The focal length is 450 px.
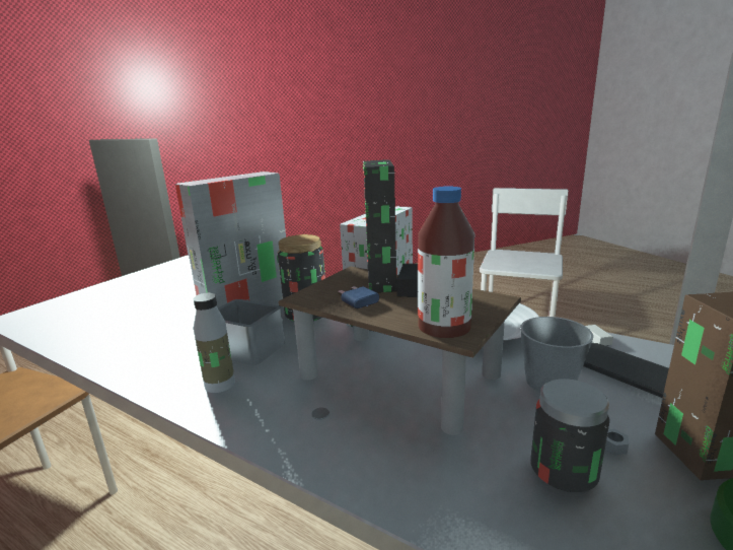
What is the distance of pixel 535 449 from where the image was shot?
461 mm

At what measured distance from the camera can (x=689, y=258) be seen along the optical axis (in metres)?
2.08

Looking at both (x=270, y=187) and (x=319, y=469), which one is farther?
(x=270, y=187)

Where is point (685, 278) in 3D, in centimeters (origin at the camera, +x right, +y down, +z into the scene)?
(151.4, 1.6, 211.4)

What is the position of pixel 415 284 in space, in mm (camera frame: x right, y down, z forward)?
(67, 13, 617)

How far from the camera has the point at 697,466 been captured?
1.503 ft

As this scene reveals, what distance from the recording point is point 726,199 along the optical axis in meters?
1.94

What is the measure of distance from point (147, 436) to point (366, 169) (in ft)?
6.27

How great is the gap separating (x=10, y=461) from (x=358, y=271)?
2.03m

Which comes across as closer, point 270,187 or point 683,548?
point 683,548

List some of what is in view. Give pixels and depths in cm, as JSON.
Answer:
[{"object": "phone", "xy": [628, 368], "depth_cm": 63.8}, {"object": "box", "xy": [713, 385], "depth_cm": 43.2}, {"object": "nut", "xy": [616, 442], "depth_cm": 49.2}, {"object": "bottle", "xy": [212, 344], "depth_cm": 61.5}]

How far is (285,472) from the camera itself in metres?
0.49

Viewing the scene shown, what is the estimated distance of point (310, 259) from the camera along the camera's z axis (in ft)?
2.64

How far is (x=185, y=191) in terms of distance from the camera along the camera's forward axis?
0.76 meters

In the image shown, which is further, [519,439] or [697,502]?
[519,439]

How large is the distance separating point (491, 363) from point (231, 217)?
510 mm

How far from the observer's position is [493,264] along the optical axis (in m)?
2.60

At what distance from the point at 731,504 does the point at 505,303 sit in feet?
0.96
